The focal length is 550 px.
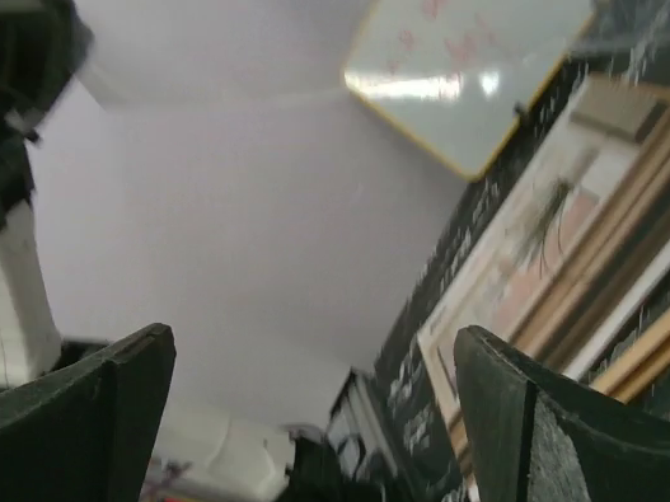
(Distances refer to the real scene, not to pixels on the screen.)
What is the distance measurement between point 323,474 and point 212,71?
595 millimetres

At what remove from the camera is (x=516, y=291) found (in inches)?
23.74

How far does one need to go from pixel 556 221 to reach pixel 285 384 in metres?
0.560

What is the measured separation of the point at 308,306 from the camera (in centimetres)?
93.5

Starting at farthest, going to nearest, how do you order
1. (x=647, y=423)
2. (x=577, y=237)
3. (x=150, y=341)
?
(x=577, y=237), (x=150, y=341), (x=647, y=423)

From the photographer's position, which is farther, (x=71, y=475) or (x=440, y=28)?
(x=440, y=28)

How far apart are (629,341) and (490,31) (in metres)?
0.476

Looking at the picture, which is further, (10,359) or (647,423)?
(10,359)

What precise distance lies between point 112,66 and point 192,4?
14.9 centimetres

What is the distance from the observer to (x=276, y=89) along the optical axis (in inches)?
33.73

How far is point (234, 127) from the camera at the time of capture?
86.1 centimetres

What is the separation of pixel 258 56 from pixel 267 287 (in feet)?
1.194

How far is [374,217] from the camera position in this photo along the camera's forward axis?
91.6 cm

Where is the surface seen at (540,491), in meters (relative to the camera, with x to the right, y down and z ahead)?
(0.033, 0.039, 0.087)

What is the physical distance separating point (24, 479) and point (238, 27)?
843 millimetres

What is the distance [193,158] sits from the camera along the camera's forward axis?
2.834 feet

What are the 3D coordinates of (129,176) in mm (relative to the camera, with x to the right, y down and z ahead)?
(-318, -116, 858)

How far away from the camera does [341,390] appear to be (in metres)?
0.975

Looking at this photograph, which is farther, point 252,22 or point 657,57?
point 252,22

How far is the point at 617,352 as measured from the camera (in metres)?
0.433

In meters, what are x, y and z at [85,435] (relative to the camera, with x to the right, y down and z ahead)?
(-0.044, 0.032, 0.096)

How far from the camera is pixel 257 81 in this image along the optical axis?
0.851m

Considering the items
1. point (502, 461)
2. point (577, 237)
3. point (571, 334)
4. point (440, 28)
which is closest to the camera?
point (502, 461)
